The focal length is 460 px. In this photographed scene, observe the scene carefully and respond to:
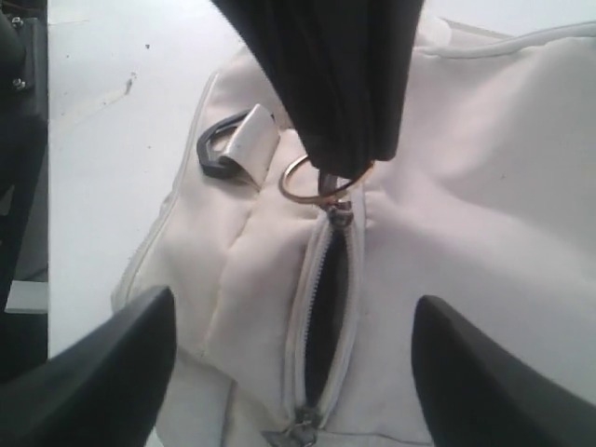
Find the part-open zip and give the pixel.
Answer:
[326, 307]

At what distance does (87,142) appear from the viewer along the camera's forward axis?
1.236 feet

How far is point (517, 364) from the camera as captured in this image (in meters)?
0.084

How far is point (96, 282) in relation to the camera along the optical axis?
12.72 inches

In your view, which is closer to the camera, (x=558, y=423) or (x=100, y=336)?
(x=558, y=423)

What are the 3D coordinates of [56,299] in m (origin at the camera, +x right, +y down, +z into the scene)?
(-0.165, 0.066, 0.317)

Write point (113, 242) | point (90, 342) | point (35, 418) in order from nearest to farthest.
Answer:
1. point (35, 418)
2. point (90, 342)
3. point (113, 242)

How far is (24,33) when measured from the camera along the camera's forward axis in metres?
0.414

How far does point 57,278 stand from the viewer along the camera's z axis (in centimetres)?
32.4

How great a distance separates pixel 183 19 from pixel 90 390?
16.96 inches

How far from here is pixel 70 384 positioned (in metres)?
0.072

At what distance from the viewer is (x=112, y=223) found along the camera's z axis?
34.6 centimetres

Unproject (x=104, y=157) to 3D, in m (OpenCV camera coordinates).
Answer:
(-0.155, -0.037, 0.372)

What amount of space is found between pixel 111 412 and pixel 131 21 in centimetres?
43.3

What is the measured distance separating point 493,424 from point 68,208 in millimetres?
342

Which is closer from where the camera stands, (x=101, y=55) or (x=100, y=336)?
(x=100, y=336)

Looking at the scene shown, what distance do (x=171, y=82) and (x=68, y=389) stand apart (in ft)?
1.222

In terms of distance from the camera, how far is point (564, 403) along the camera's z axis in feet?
0.242
